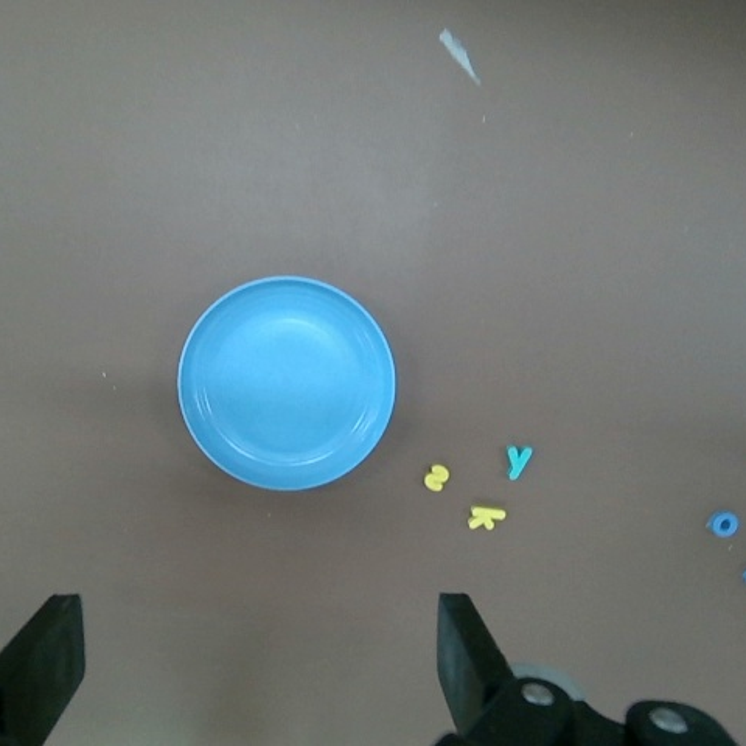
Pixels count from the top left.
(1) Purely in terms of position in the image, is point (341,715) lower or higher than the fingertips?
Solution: lower
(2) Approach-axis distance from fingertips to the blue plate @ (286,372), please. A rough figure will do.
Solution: 0.41 meters
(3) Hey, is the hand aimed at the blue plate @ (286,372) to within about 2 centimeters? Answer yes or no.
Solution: no
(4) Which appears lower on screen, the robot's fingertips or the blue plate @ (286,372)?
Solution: the robot's fingertips
